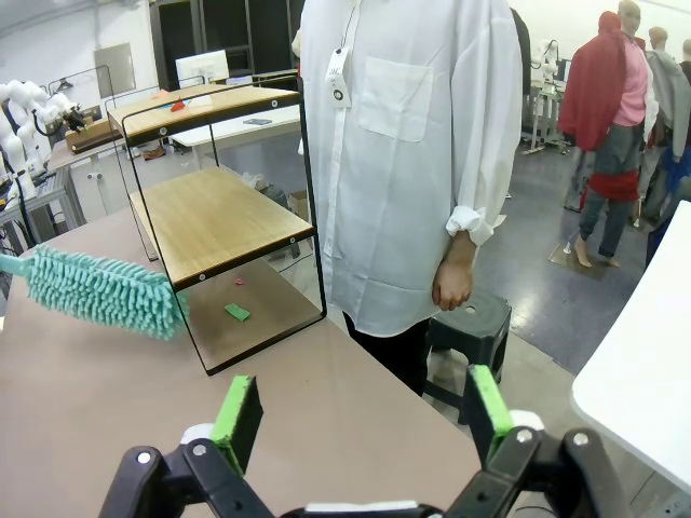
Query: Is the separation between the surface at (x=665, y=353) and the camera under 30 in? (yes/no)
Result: Yes
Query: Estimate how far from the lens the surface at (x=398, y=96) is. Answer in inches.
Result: About 22.0 in
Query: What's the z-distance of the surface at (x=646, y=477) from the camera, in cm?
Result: About 95.8 cm
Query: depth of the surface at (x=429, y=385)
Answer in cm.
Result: About 138.9 cm
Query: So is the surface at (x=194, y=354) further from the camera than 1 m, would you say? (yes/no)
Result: No
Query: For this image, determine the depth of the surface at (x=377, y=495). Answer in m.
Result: About 0.369 m
